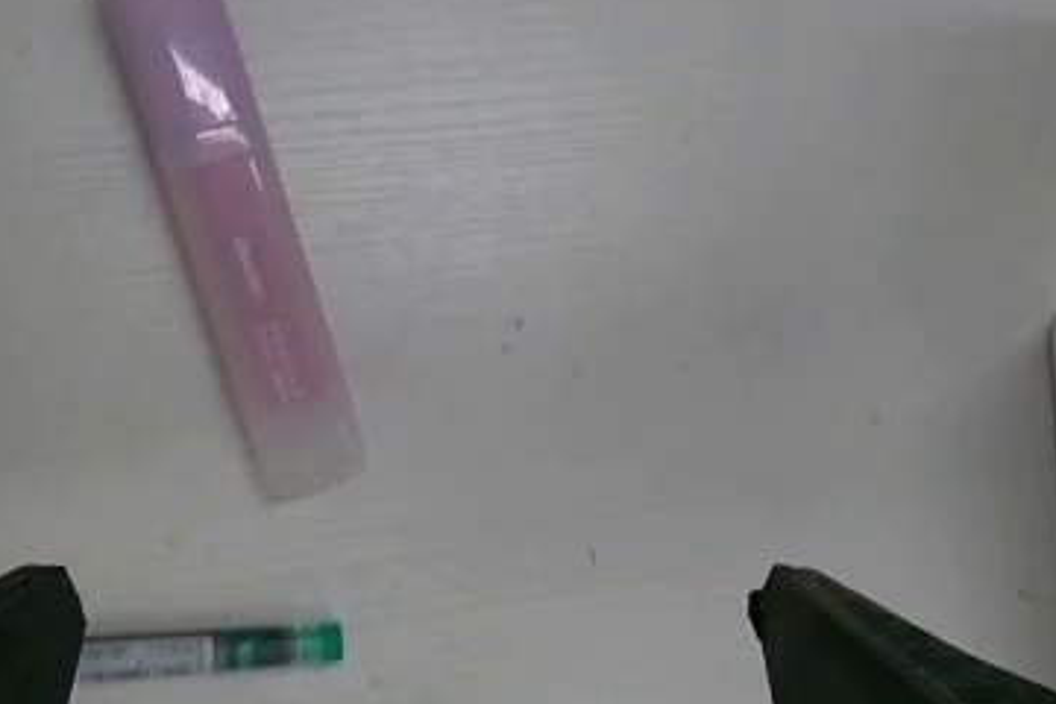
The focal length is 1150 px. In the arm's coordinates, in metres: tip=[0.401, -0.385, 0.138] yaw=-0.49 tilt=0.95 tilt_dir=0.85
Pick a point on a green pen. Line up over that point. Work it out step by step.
Green pen: pixel (262, 646)
Spot straight below the gripper: (285, 552)
Gap right in the picture ≈ -0.005 m
Gap up in the picture ≈ -0.021 m
Picture right, in the arm's axes = (cos(yaw), sin(yaw)) = (cos(-0.49), sin(-0.49)) = (0.882, -0.471)
Picture up, in the arm's axes = (-sin(yaw), cos(yaw)) = (0.471, 0.882)
Move = gap right * picture right + gap up * picture up = -0.005 * (0.882, -0.471) + (-0.021) * (0.471, 0.882) = (-0.014, -0.016) m
Target = tip + move = (0.401, -0.385) + (-0.014, -0.016) = (0.387, -0.401) m
Distance to move = sqrt((-0.014)^2 + (-0.016)^2) = 0.021 m
Lined up before moving (within 0.02 m)? 0.021 >= 0.02, so no
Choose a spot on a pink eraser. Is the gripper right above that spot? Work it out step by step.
Pink eraser: pixel (183, 66)
Spot straight below the gripper: (285, 552)
Gap right in the picture ≈ -0.023 m
Gap up in the picture ≈ 0.102 m
Picture right, in the arm's axes = (cos(yaw), sin(yaw)) = (cos(-0.49), sin(-0.49)) = (0.882, -0.471)
Picture up, in the arm's axes = (-sin(yaw), cos(yaw)) = (0.471, 0.882)
Move = gap right * picture right + gap up * picture up = -0.023 * (0.882, -0.471) + 0.102 * (0.471, 0.882) = (0.028, 0.101) m
Target = tip + move = (0.401, -0.385) + (0.028, 0.101) = (0.429, -0.284) m
Distance to move = sqrt(0.028^2 + 0.101^2) = 0.105 m
Lined up (within 0.02 m)? 0.105 >= 0.02, so no
